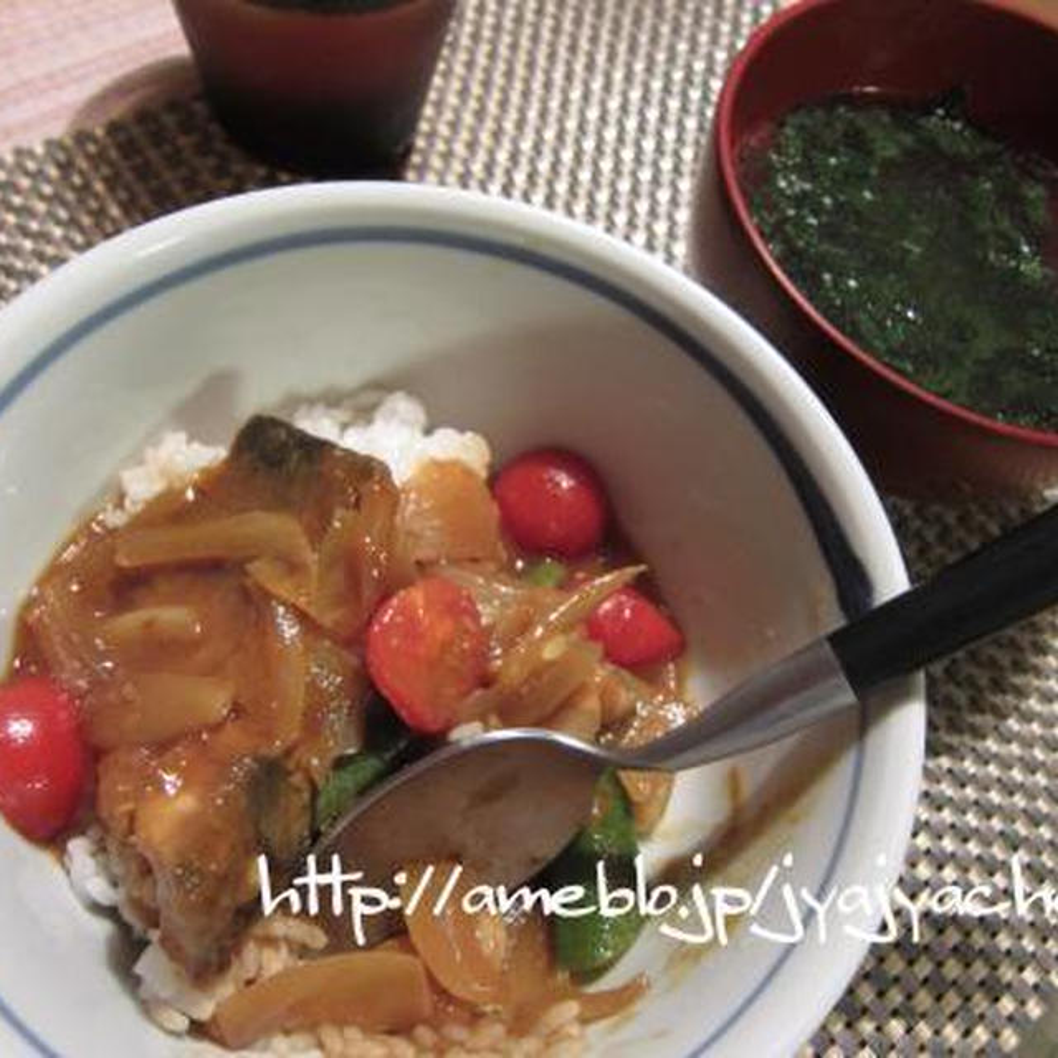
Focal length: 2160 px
1. For my lab report, what is the width of the red cherry tomato at pixel 427,652?
2.2 centimetres
2. Give me the width of the spoon handle at pixel 954,605, please.
1.3 centimetres
3. Can you estimate how long the sliced onion at pixel 329,997 is?
3.9 centimetres
4. Next, the distance between the red cherry tomato at pixel 427,652 and the sliced onion at pixel 329,997.
6.6 centimetres
